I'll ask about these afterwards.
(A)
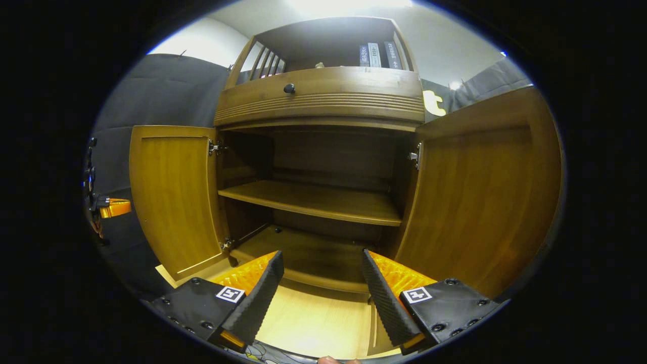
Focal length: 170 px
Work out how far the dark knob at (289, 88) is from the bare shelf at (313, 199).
0.333 m
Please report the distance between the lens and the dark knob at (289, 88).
0.285 m
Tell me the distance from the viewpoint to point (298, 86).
0.298 m
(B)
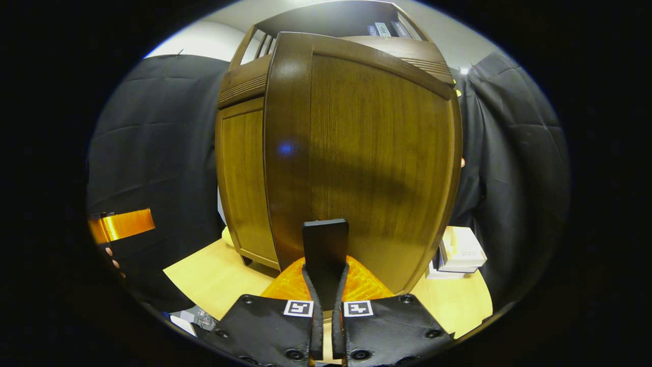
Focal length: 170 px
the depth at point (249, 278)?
0.427 m
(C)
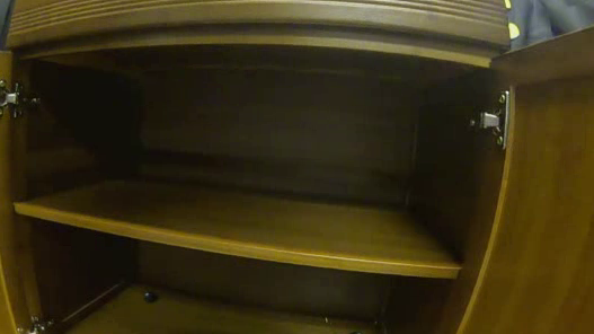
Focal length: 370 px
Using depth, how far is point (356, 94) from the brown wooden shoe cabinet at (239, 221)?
0.368 m
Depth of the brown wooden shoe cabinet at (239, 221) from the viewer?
0.426 m
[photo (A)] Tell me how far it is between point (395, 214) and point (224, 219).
0.543 m
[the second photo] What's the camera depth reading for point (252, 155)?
0.321 m
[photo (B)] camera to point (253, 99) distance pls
0.287 m
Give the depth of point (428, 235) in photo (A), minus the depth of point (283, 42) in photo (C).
-0.112 m
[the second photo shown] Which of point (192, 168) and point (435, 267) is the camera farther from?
Point (192, 168)
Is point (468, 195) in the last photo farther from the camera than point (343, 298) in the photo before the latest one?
Yes
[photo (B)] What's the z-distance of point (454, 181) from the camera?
0.200 m
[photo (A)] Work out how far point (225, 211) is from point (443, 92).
1.549 m
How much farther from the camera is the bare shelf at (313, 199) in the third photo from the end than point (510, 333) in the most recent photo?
0.247 m
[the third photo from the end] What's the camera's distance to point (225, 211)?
0.487 m
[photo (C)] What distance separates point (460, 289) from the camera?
0.312 m
